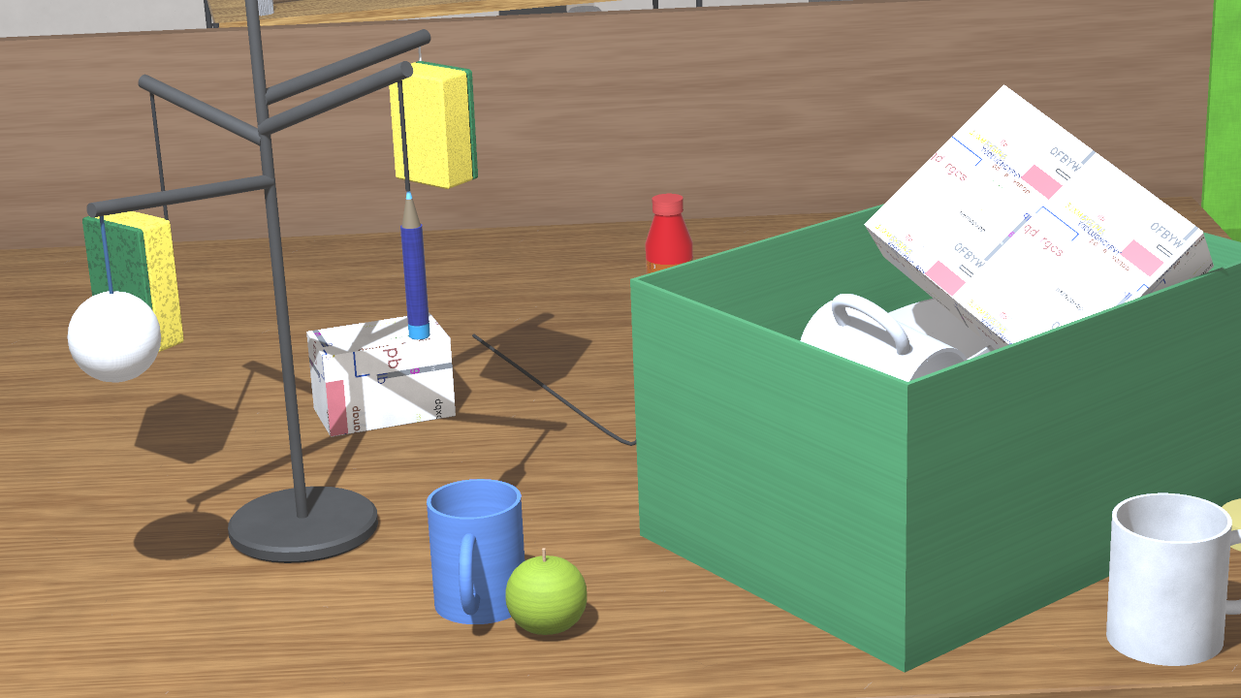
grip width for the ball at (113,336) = 0.06 m
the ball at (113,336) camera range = 1.56 m
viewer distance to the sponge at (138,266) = 1.77 m
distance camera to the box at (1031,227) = 1.67 m
